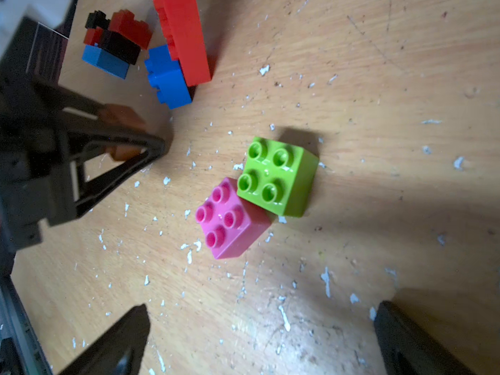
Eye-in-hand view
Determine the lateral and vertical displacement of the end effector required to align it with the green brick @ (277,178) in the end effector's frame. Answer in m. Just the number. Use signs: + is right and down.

(0.010, -0.038)

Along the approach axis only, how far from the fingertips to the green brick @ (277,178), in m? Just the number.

0.040

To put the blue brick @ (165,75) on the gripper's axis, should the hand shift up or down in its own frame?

up

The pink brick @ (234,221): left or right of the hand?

left

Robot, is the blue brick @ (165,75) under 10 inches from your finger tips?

yes

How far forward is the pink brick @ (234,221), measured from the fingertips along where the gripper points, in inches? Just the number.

1.4

